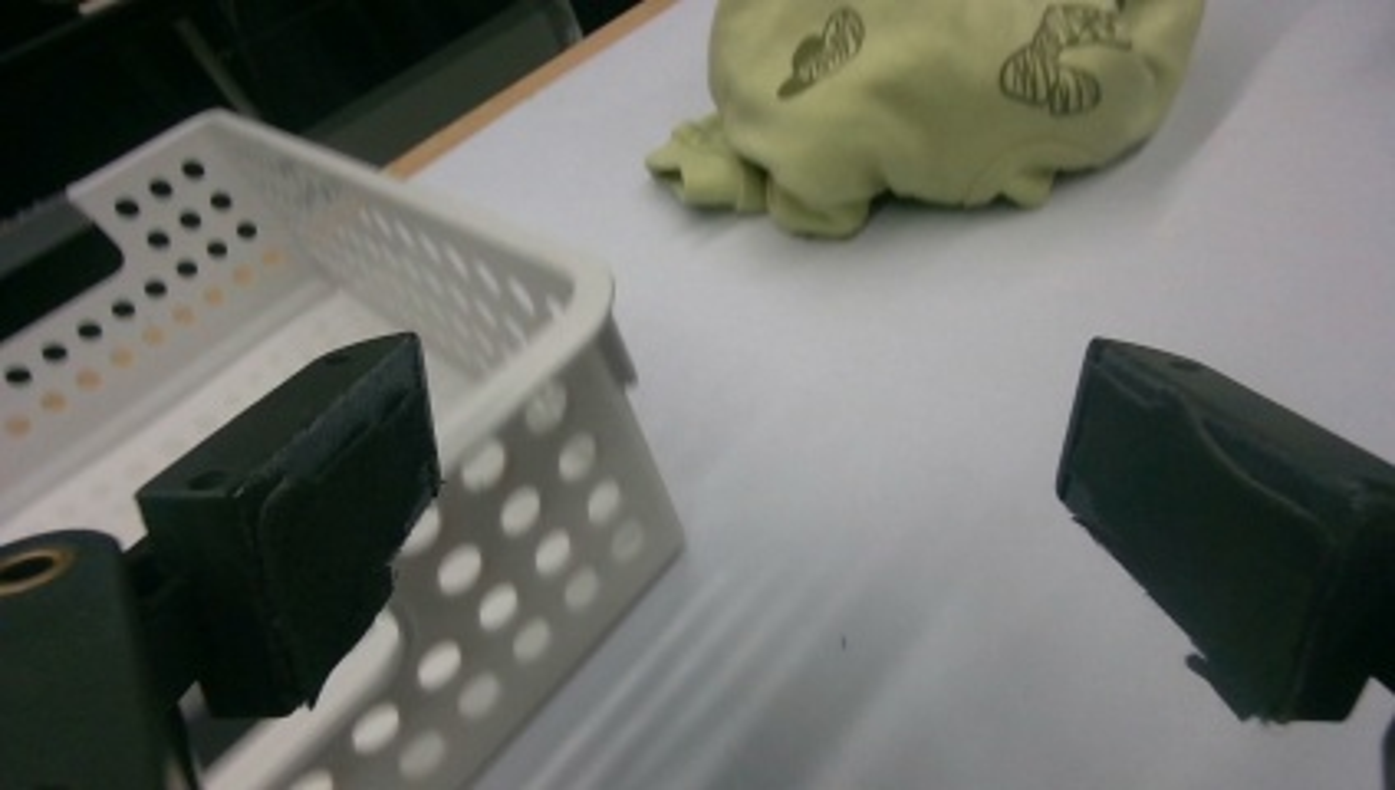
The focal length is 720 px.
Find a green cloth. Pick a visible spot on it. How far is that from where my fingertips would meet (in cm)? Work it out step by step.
Where the fingertips would meet: at (761, 408), depth ≈ 11.2 cm
Green cloth: at (932, 100), depth ≈ 20.9 cm
Ahead = object depth - fingertip depth = 20.9 - 11.2 = 9.7 cm
Right of the fingertips ≈ 5.9 cm
Down from the fingertips ≈ -8.9 cm
Distance = sqrt(ahead^2 + right^2 + down^2) = sqrt(9.7^2 + 5.9^2 + (-8.9)^2) = 14.4 cm
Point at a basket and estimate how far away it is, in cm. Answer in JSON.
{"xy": [294, 255], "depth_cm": 32.8}
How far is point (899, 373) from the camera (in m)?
0.201
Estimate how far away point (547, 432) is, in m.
0.130
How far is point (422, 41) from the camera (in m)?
1.745
